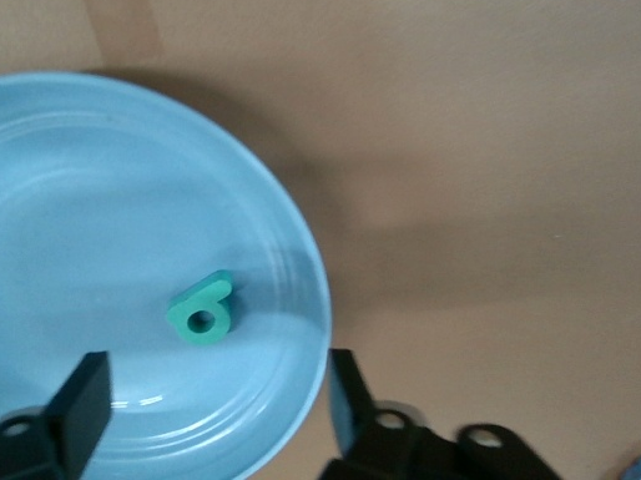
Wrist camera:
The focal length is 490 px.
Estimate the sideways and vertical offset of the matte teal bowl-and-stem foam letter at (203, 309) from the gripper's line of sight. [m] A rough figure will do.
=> left: 0.01 m / up: 0.01 m
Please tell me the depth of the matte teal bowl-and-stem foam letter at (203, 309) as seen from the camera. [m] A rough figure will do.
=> 0.20 m
